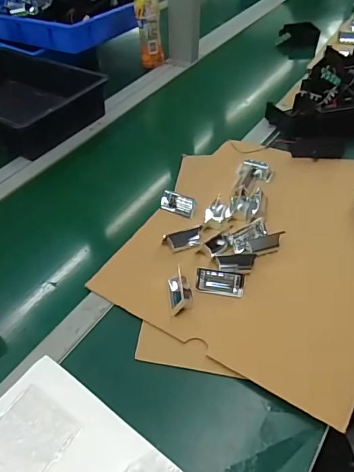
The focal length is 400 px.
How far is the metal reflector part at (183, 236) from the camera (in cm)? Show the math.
Endpoints: (162, 241), (203, 229)
Actual size ≈ 6.6 cm
Apparent size = √((203 - 162)² + (241 - 229)²) = 43 px
Distance from the camera = focal length · actual size / apparent size = 400 · 6.6 / 43 = 61.4 cm
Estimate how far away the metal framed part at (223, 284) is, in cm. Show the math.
Endpoints: (196, 279), (244, 286)
Actual size ≈ 6.7 cm
Apparent size = √((244 - 196)² + (286 - 279)²) = 49 px
Distance from the camera = focal length · actual size / apparent size = 400 · 6.7 / 49 = 54.7 cm
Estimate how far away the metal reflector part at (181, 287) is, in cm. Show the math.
Endpoints: (177, 265), (185, 309)
Actual size ≈ 6.2 cm
Apparent size = √((185 - 177)² + (309 - 265)²) = 45 px
Distance from the camera = focal length · actual size / apparent size = 400 · 6.2 / 45 = 55.1 cm
